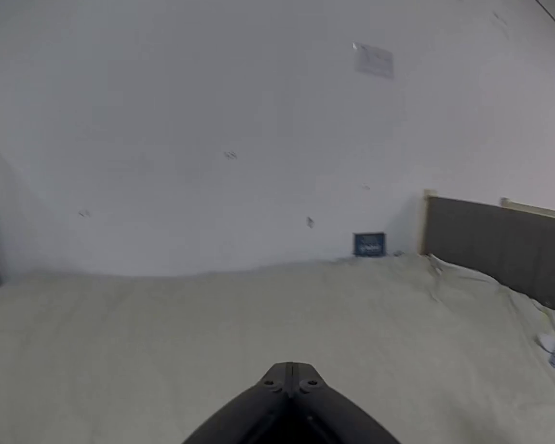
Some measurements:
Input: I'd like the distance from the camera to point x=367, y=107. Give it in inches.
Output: About 46.3 inches
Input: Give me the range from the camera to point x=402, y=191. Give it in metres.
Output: About 1.283 metres
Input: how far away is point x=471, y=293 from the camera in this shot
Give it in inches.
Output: About 29.2 inches
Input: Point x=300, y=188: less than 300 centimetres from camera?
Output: Yes
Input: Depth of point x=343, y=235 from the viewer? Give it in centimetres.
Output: About 124.7 centimetres
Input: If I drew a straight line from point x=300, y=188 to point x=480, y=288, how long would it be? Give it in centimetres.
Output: About 82.0 centimetres
